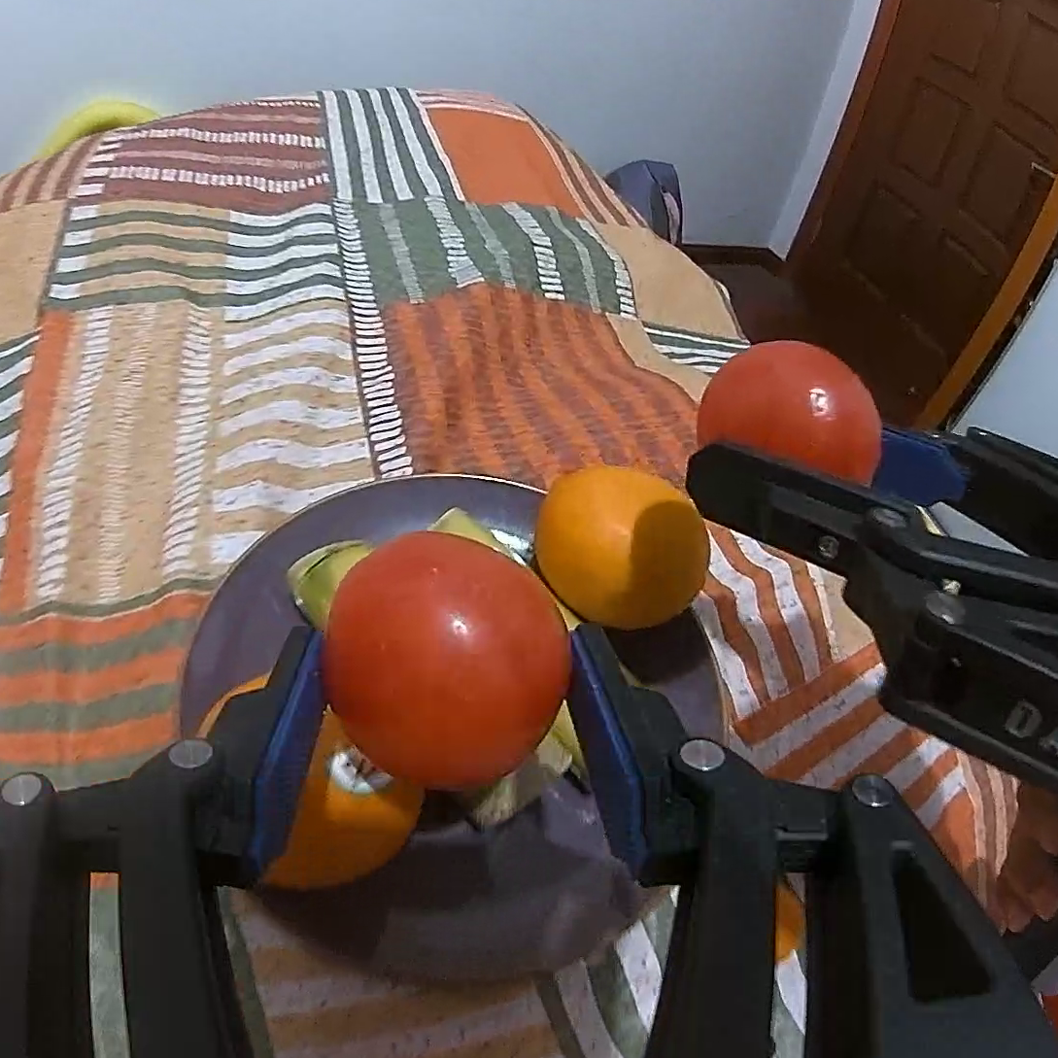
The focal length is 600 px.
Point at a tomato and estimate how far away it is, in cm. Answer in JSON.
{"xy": [445, 643], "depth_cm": 9.5}
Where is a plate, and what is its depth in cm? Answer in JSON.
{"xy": [531, 894], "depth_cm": 15.7}
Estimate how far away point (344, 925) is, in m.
0.141
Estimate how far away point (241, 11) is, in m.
0.803
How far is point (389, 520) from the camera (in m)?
0.236
